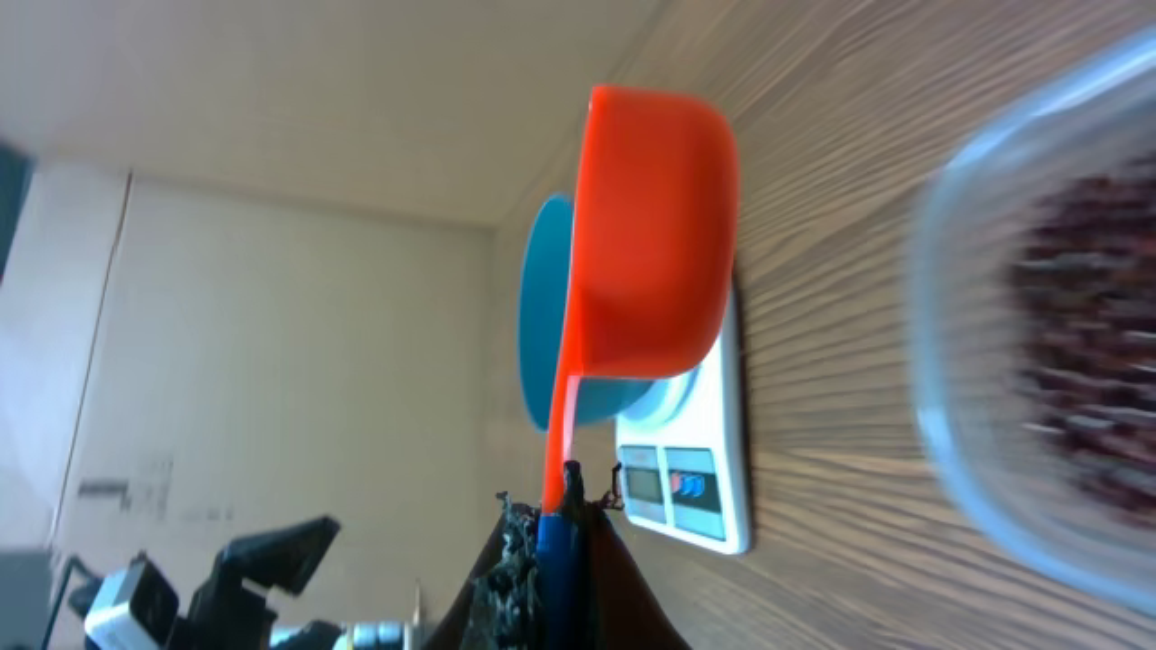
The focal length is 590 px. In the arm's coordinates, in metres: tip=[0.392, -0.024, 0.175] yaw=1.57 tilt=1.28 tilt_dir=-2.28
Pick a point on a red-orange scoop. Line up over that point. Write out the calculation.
Red-orange scoop: pixel (656, 197)
Where the gripper would land: (1040, 518)
Offset right in the picture ≈ 0.010 m, after correcting for the viewing angle (in raw pixels, the point is left of the landing spot)
Offset up in the picture ≈ 0.057 m
Picture right, in the arm's axes = (cos(yaw), sin(yaw)) = (cos(1.57), sin(1.57)) = (0.001, 1.000)
Picture up, in the arm's axes = (-sin(yaw), cos(yaw)) = (-1.000, 0.001)
Move = offset right * picture right + offset up * picture up = 0.010 * (0.001, 1.000) + 0.057 * (-1.000, 0.001) = (-0.057, 0.010) m
Goal = tip + move = (0.392, -0.024) + (-0.057, 0.010) = (0.335, -0.014) m
Length of the move = sqrt((-0.057)^2 + 0.010^2) = 0.058 m
Lined up to begin with (within 0.02 m)? 0.058 >= 0.02, so no
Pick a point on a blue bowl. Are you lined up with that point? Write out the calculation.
Blue bowl: pixel (607, 396)
Where the gripper would land: (1040, 518)
Offset right in the picture ≈ -0.219 m
Offset up in the picture ≈ 0.053 m
Picture right, in the arm's axes = (cos(yaw), sin(yaw)) = (cos(1.57), sin(1.57)) = (0.001, 1.000)
Picture up, in the arm's axes = (-sin(yaw), cos(yaw)) = (-1.000, 0.001)
Move = offset right * picture right + offset up * picture up = -0.219 * (0.001, 1.000) + 0.053 * (-1.000, 0.001) = (-0.053, -0.219) m
Goal = tip + move = (0.392, -0.024) + (-0.053, -0.219) = (0.339, -0.243) m
Length of the move = sqrt((-0.053)^2 + (-0.219)^2) = 0.225 m
Lined up (within 0.02 m)? 0.225 >= 0.02, so no
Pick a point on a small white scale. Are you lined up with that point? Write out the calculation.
Small white scale: pixel (680, 427)
Where the gripper would land: (1040, 518)
Offset right in the picture ≈ -0.246 m
Offset up in the picture ≈ 0.039 m
Picture right, in the arm's axes = (cos(yaw), sin(yaw)) = (cos(1.57), sin(1.57)) = (0.001, 1.000)
Picture up, in the arm's axes = (-sin(yaw), cos(yaw)) = (-1.000, 0.001)
Move = offset right * picture right + offset up * picture up = -0.246 * (0.001, 1.000) + 0.039 * (-1.000, 0.001) = (-0.039, -0.246) m
Goal = tip + move = (0.392, -0.024) + (-0.039, -0.246) = (0.353, -0.270) m
Length of the move = sqrt((-0.039)^2 + (-0.246)^2) = 0.249 m
Lined up (within 0.02 m)? 0.249 >= 0.02, so no
